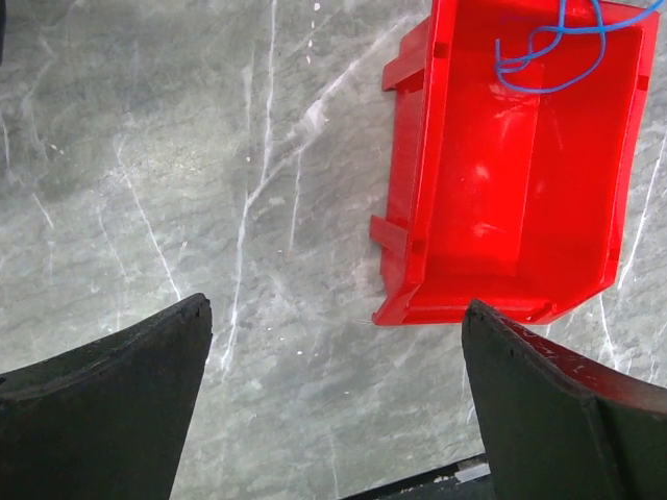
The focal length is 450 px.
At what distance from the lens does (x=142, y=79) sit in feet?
0.81

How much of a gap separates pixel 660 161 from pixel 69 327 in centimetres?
41.3

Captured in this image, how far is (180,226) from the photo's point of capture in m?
0.27

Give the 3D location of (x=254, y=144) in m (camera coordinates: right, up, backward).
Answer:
(-0.046, 0.062, -0.265)

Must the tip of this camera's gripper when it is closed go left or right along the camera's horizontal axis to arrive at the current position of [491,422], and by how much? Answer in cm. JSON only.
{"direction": "right", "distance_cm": 4.0}

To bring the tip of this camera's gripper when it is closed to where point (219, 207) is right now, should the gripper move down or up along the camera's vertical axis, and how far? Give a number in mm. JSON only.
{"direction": "up", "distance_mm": 43}

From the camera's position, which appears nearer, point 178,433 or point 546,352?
point 546,352

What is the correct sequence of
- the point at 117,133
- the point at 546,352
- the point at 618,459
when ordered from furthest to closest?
1. the point at 117,133
2. the point at 546,352
3. the point at 618,459

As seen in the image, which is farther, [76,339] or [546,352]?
[76,339]

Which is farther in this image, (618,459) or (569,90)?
(569,90)

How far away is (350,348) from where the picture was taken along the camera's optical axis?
300 mm

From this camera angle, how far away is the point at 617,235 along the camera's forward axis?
0.23 meters

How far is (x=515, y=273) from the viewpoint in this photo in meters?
0.31

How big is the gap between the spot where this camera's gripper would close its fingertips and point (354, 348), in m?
0.16

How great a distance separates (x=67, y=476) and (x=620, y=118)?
0.27 m

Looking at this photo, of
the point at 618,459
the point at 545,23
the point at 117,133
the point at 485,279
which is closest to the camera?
the point at 618,459

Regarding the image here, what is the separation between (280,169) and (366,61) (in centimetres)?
8.2

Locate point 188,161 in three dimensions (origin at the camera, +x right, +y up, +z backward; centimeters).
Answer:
(-8.3, 5.0, -26.0)

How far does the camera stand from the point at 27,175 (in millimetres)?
247

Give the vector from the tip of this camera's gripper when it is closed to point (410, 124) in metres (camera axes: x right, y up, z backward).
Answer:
(0.041, 0.088, -0.098)

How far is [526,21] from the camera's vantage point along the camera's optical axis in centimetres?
22.6

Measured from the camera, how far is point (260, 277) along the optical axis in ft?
0.92

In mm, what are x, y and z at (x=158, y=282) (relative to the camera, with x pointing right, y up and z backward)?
(-102, -19, -269)

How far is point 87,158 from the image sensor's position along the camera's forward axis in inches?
9.86

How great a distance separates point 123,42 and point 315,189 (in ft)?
0.42

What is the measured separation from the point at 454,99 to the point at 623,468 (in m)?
0.26

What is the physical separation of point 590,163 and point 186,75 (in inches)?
9.13
